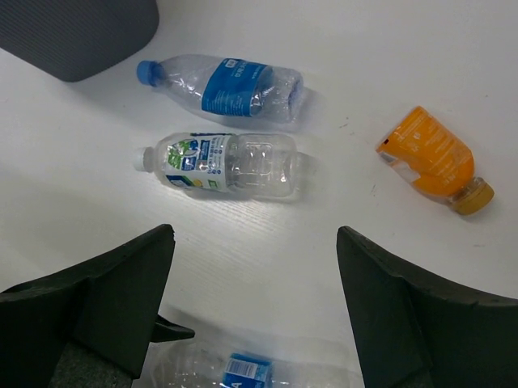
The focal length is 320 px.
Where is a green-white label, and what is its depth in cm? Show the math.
Pixel: (199, 162)
Edges: (195, 187), (199, 134)
Size in the image = sqrt((199 - 195)^2 + (187 - 134)^2) = 53 px
Real size: about 5.9 cm
Distance from the camera = focal length * real size / size in the image = 320 * 5.9 / 53 = 35.6 cm
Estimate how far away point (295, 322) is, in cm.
35.4
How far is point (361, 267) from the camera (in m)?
0.11
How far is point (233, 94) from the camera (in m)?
0.37
